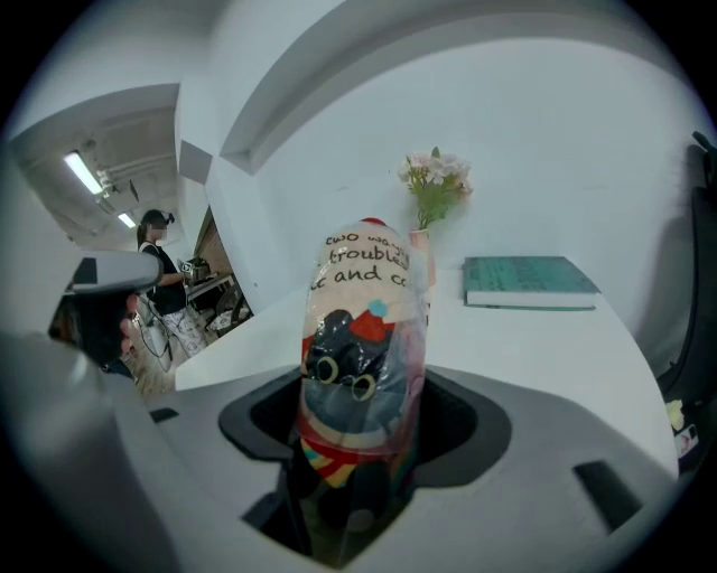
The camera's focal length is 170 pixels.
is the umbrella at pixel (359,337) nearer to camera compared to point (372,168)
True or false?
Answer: True
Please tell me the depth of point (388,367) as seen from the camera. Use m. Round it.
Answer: Looks like 0.07 m.
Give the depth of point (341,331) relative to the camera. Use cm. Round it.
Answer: The camera is 8 cm from point (341,331).
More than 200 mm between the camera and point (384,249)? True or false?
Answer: False
